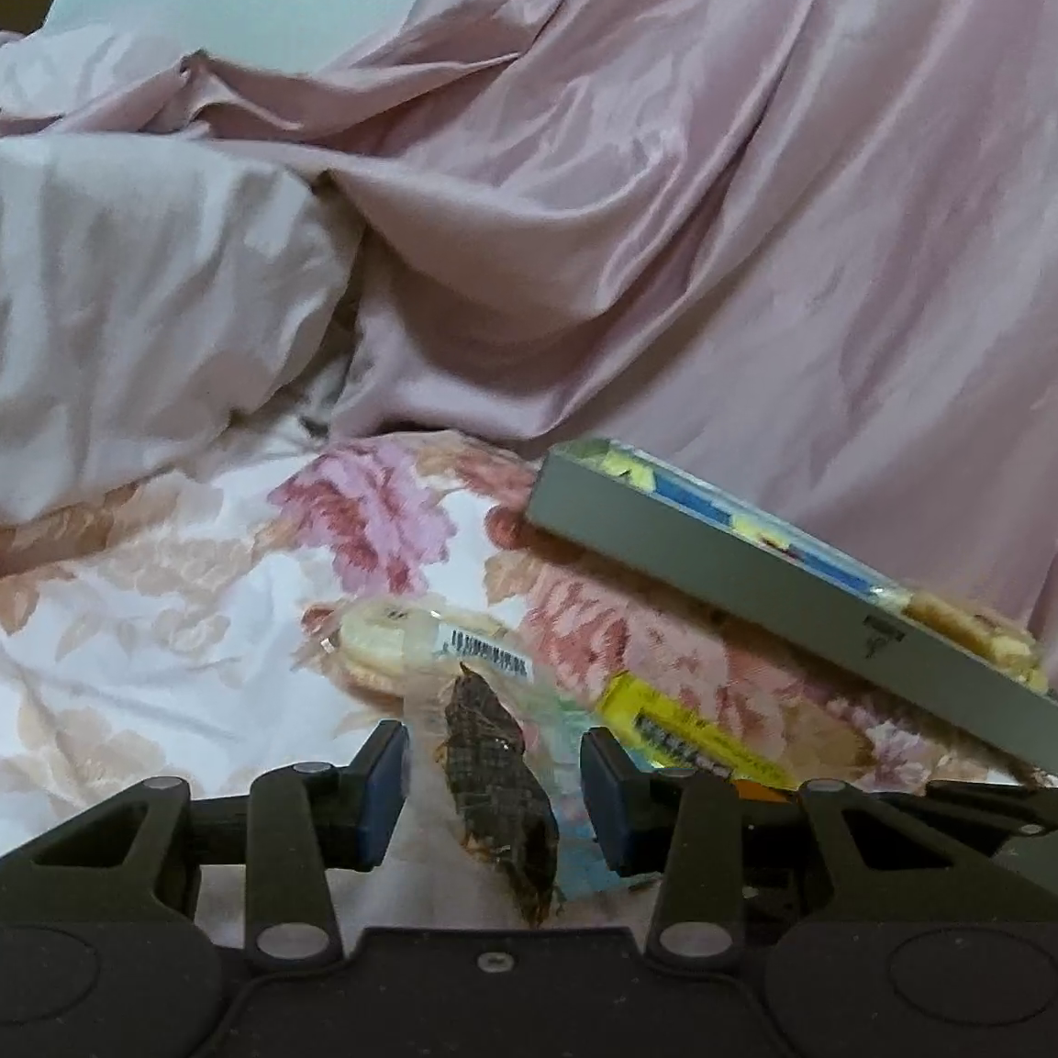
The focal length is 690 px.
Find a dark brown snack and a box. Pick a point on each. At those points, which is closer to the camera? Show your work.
Dark brown snack: at (500, 801), depth: about 13.2 cm
Box: at (663, 531), depth: about 30.8 cm
Comparison: 13.2 < 30.8
Closer: dark brown snack
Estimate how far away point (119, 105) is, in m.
0.317
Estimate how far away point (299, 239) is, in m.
0.350
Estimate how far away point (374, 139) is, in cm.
49.6
